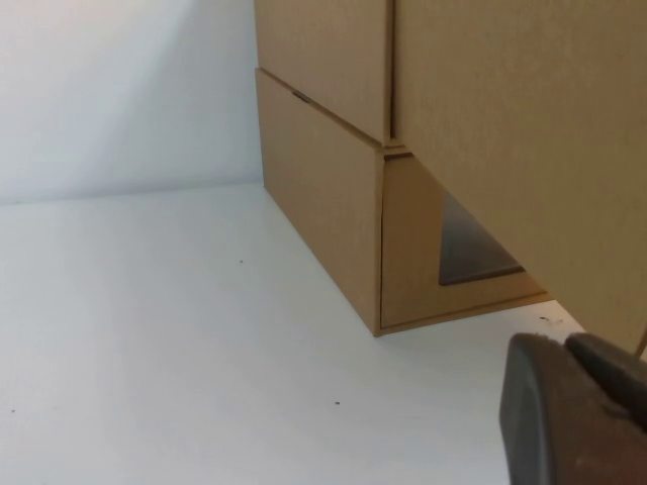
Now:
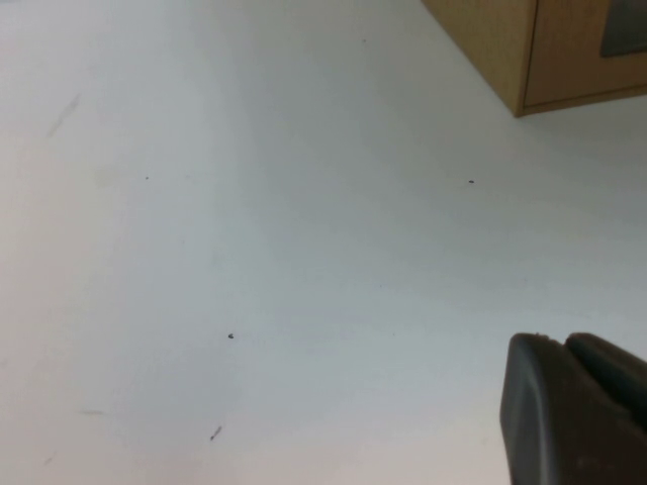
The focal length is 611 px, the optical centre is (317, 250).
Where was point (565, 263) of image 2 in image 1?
out of view
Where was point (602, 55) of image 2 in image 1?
[440, 284]
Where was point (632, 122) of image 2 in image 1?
[473, 340]
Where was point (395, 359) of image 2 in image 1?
out of view
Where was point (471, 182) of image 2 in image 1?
[337, 404]
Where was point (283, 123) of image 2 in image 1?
[159, 347]
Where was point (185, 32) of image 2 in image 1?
[66, 254]
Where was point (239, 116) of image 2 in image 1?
[114, 341]
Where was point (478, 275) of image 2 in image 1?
out of view
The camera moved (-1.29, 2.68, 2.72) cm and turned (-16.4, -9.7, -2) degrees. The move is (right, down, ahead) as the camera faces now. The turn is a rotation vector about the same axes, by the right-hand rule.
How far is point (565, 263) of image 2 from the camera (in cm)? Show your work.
Same point in image 1: out of view, so can't triangulate
Estimated depth ≈ 30.5 cm
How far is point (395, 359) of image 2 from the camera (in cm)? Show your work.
Same point in image 1: out of view, so can't triangulate
Estimated depth ≈ 27.1 cm
